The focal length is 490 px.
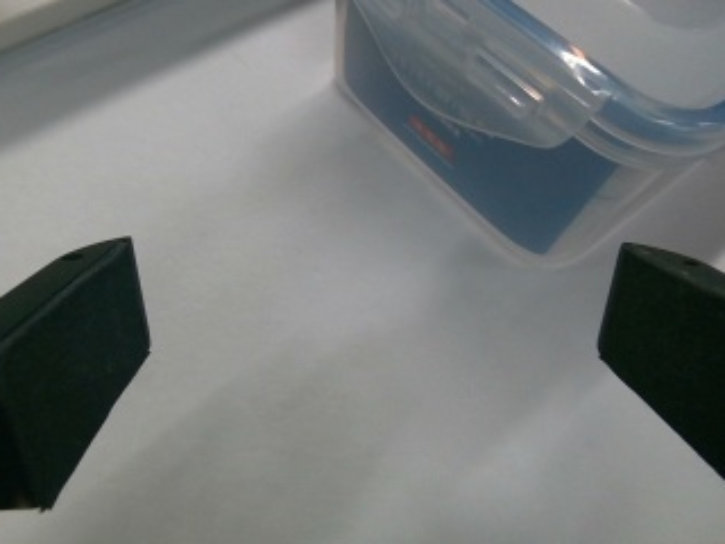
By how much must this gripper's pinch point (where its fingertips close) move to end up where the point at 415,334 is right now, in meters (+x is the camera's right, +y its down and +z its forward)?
(0.010, 0.011, 0.029)

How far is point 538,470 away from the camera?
0.127 meters

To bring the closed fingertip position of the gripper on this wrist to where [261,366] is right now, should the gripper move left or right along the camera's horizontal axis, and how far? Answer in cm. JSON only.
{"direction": "left", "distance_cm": 3.3}

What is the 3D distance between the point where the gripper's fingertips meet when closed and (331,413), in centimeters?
3.7

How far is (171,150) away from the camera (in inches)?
6.53

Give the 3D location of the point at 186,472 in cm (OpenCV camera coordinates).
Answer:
(-4.3, 4.9, 11.8)

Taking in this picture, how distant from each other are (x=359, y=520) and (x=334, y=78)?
0.154m

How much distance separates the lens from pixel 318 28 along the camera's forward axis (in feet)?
0.668

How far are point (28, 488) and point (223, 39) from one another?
0.182 meters

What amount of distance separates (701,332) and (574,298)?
7.8 centimetres

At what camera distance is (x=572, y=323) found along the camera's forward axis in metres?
0.149

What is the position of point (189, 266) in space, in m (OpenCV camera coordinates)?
(-0.052, -0.002, 0.145)

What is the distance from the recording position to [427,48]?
133 millimetres

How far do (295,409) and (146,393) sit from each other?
0.040 metres

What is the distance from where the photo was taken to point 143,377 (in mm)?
128

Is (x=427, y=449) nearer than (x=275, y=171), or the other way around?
(x=427, y=449)

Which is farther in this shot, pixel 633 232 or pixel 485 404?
pixel 633 232

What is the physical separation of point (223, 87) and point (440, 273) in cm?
10.8

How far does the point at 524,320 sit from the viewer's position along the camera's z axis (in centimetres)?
14.8

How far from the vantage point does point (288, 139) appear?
174mm

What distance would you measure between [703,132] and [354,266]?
0.091m

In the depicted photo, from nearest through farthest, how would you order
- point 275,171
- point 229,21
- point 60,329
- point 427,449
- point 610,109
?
point 60,329 → point 610,109 → point 427,449 → point 275,171 → point 229,21

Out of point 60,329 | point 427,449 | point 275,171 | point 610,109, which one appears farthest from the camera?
point 275,171

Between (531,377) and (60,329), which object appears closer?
(60,329)

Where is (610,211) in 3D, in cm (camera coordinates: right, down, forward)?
(6.8, -1.6, 13.8)

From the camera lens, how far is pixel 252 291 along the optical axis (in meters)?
0.144

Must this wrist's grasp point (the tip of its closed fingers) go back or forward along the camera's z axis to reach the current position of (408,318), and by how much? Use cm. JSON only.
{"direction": "forward", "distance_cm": 3.2}
